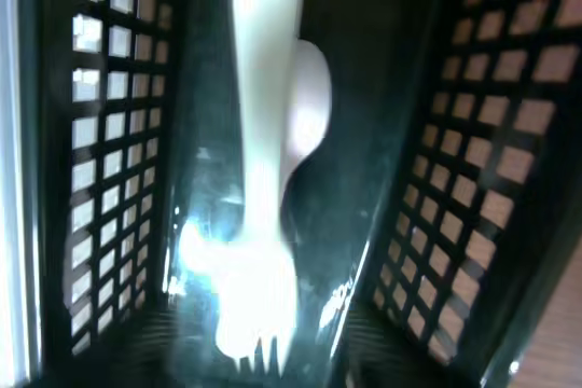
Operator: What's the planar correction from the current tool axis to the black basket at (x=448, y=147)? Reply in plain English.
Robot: Move the gripper 6.8 centimetres to the right and 3.4 centimetres up.
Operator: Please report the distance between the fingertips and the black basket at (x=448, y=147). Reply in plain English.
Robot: 9.1 centimetres from the fingertips.
